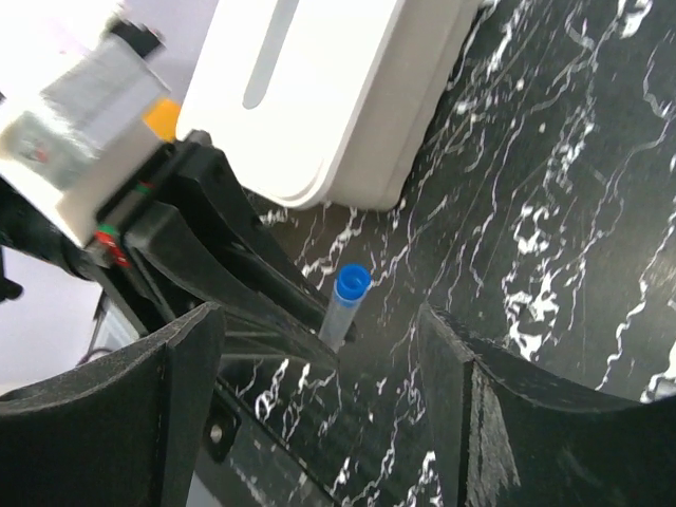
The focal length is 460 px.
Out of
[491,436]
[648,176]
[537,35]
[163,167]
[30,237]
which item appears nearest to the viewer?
[491,436]

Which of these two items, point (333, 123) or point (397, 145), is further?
point (397, 145)

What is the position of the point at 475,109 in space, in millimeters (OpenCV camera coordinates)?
(132, -138, 437)

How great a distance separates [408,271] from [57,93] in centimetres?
36.4

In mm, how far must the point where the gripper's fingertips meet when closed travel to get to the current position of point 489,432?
79

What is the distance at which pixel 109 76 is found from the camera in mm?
141

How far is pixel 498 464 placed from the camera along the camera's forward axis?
0.240ft

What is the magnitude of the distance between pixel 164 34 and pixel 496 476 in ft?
2.609

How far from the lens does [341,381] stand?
0.488 metres

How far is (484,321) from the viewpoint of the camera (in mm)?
402

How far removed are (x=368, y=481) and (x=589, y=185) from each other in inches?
13.44

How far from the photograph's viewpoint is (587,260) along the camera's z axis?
359 millimetres

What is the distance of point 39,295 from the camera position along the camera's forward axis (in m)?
0.745

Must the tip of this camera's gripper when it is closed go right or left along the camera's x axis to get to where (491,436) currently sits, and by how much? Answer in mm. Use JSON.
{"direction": "right", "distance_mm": 33}

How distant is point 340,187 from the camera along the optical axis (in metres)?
0.381

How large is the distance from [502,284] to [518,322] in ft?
0.115

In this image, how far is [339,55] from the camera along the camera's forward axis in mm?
346

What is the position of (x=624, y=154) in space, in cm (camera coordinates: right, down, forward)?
(22.4, -7.7, 35.3)

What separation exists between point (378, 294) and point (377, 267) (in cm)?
2.8

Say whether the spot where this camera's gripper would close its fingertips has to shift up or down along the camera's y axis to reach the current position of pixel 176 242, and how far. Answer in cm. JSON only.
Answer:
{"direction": "up", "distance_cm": 2.4}

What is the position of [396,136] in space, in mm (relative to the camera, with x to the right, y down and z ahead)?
(53, -105, 412)

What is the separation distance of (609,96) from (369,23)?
0.667 feet

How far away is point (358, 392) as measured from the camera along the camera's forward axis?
473 mm

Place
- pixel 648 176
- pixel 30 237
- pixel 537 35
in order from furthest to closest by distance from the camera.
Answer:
pixel 537 35
pixel 648 176
pixel 30 237

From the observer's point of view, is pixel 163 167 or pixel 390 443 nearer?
pixel 163 167

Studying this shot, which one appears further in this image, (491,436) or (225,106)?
(225,106)

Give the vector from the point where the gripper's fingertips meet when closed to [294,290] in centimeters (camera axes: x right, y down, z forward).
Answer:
(-1.5, 0.0, 8.0)
